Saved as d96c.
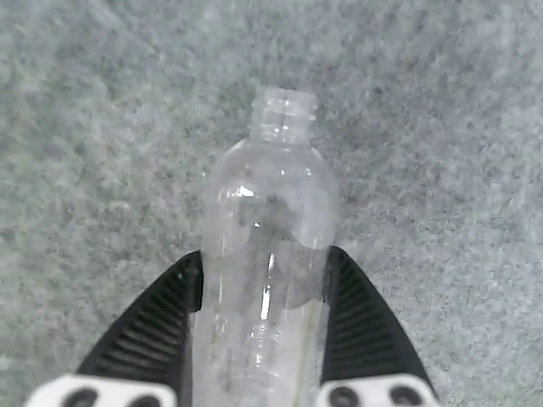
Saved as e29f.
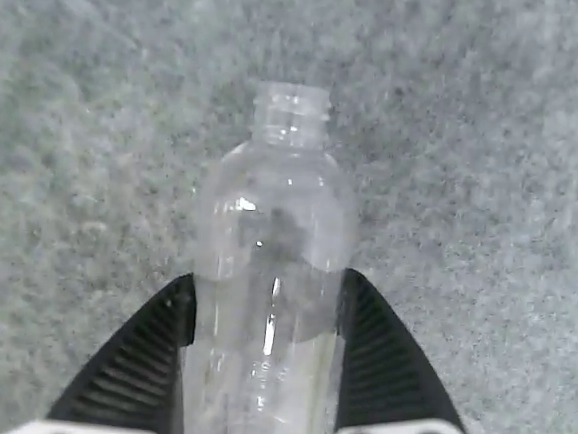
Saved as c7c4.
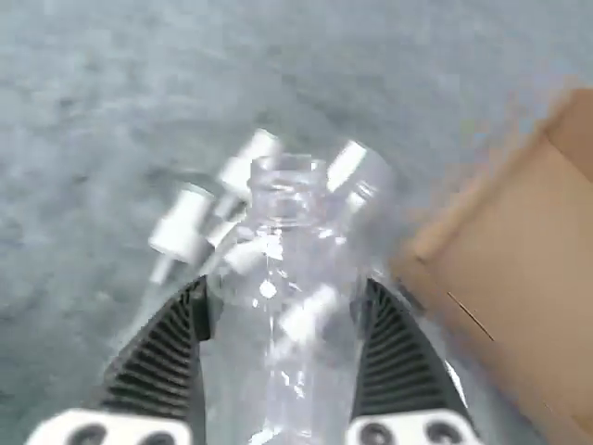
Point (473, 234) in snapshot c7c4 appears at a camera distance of 294 mm.
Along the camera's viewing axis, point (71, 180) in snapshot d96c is 125 mm out.
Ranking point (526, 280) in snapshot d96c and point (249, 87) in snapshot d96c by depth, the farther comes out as point (526, 280) in snapshot d96c.
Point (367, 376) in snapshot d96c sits 82 mm from the camera.
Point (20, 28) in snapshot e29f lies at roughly 115 mm from the camera.
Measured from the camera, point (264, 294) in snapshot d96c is 133 mm away.
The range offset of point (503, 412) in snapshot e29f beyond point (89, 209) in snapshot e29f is 41 mm.
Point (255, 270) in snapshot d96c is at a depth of 131 mm.
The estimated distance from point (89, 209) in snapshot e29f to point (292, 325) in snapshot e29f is 67 mm.
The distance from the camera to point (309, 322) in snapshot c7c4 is 125 mm.
